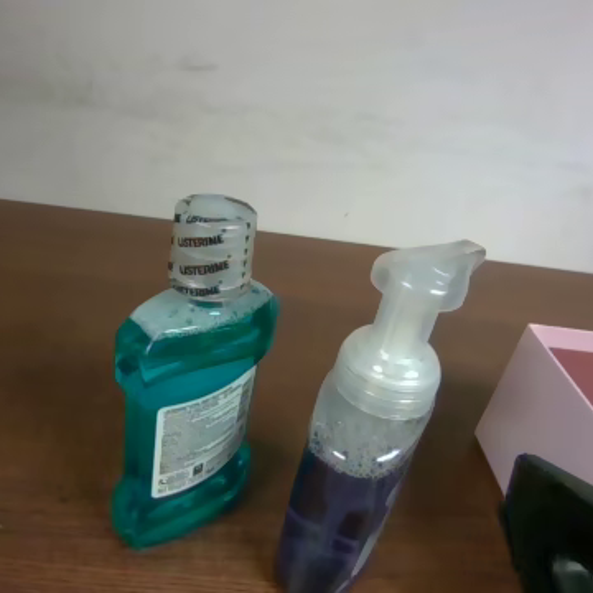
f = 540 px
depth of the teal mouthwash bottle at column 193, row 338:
20.5 centimeters.
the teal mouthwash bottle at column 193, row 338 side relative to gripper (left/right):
Left.
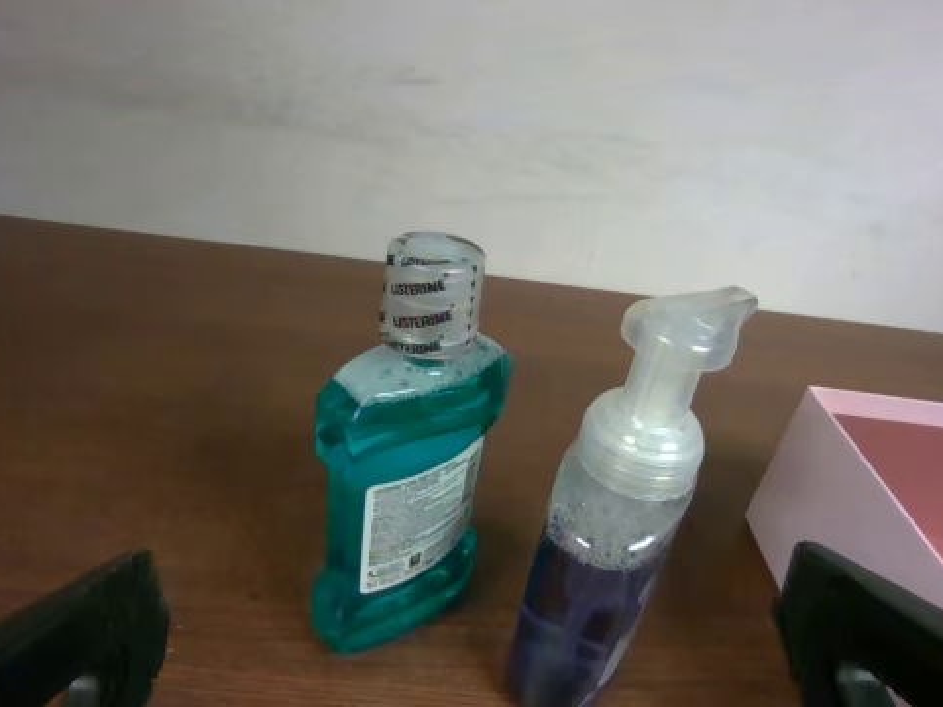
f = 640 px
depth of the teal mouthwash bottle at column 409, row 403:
20.4 centimeters.
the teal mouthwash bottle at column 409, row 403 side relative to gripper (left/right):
Left.
